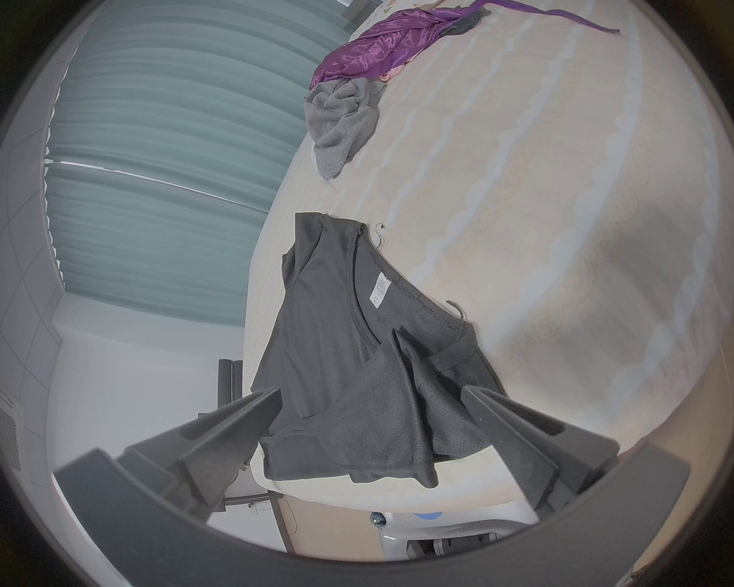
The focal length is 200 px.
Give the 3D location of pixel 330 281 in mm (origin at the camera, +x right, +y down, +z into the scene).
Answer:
(-52, -17, 282)

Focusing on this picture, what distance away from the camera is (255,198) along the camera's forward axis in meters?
1.33

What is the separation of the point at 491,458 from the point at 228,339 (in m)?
2.78

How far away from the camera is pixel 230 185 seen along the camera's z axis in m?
1.18

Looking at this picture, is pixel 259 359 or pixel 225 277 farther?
pixel 225 277

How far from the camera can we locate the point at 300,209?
0.51 metres

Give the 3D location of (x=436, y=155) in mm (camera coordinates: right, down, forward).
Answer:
(71, -141, 170)

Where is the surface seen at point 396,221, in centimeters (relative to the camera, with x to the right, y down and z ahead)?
(3.1, -7.5, 20.0)

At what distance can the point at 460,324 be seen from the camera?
0.13 m

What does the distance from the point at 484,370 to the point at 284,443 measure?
384mm

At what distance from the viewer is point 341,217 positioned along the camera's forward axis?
0.30 meters

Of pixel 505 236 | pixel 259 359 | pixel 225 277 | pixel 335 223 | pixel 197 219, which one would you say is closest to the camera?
pixel 505 236

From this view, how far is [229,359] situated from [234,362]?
0.09m

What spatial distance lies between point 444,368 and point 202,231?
1955 millimetres

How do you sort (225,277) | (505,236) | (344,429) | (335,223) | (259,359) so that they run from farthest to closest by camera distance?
(225,277) > (259,359) > (335,223) > (344,429) > (505,236)

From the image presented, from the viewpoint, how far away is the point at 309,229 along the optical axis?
1.166 ft

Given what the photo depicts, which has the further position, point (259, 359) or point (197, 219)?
point (197, 219)

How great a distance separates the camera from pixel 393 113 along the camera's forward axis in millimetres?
244

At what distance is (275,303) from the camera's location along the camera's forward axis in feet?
1.69

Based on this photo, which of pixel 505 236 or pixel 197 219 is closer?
pixel 505 236

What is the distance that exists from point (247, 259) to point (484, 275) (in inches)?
78.71

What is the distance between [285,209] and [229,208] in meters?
1.03

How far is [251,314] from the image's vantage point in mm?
880
